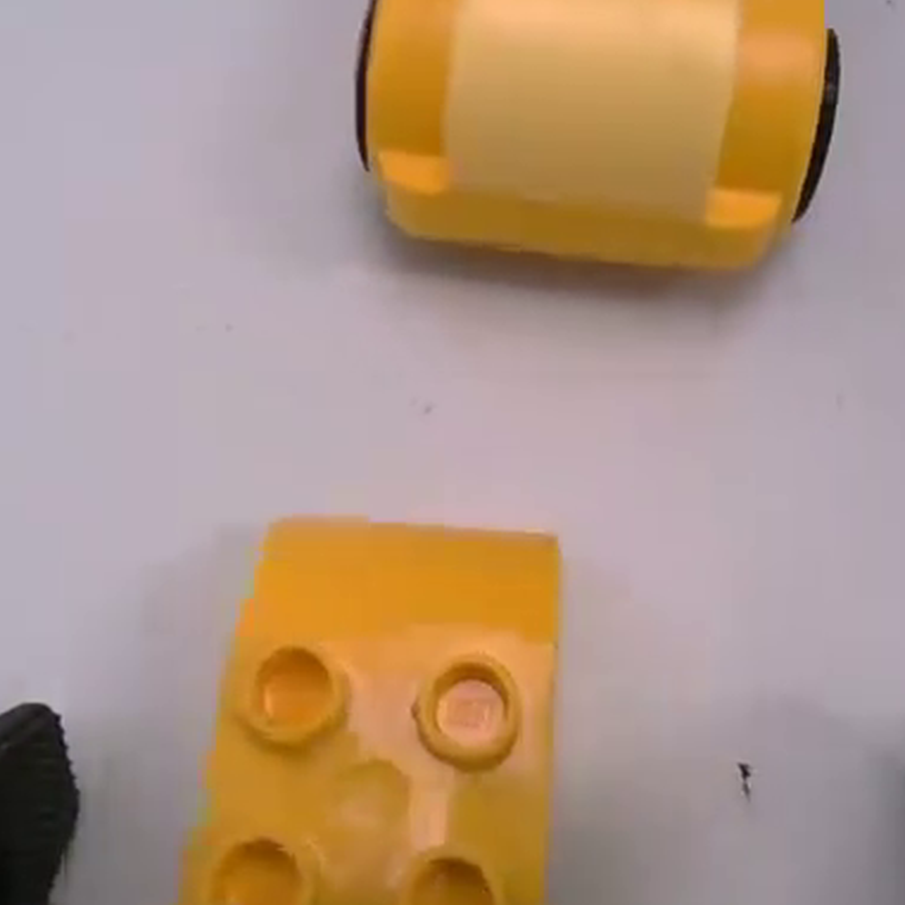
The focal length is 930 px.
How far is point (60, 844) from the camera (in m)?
0.09
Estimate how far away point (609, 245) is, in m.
0.12
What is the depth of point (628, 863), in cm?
9.8
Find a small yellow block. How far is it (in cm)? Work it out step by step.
Location: (378, 754)
Edge pixels: (213, 746), (552, 765)
Apparent size = sqrt((552 - 213)^2 + (765 - 746)^2) = 340 px
Real size: about 3.0 cm
Distance from the camera = focal length * real size / apparent size = 930 * 3.0 / 340 = 8.2 cm
